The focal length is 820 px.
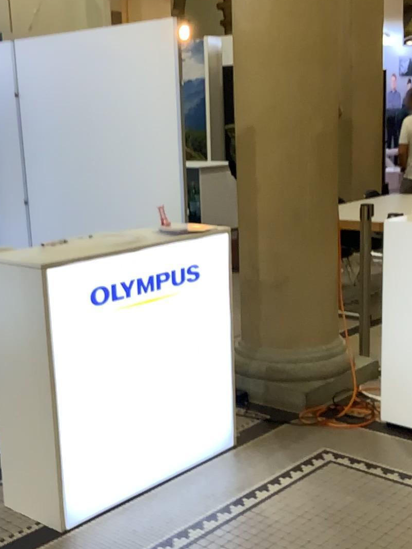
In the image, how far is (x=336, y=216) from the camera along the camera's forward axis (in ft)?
14.3

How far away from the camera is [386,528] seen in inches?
117

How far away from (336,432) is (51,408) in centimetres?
156

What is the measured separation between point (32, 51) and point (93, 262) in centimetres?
200

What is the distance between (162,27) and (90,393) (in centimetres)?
185

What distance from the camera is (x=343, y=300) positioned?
4.42m

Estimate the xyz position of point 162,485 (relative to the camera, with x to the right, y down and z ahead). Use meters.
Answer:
(-0.18, 0.88, 3.38)

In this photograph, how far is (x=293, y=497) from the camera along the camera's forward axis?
10.6ft

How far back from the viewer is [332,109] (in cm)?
425

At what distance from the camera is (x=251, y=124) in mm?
4172

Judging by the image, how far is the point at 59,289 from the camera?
293 cm

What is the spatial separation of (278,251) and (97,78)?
128 cm

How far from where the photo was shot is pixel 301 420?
413 cm

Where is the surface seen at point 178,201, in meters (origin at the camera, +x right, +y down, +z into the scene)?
(-0.14, -0.36, 4.06)

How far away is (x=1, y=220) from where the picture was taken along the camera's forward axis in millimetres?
4865

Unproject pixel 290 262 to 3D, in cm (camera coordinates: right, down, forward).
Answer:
(44, -6, 430)
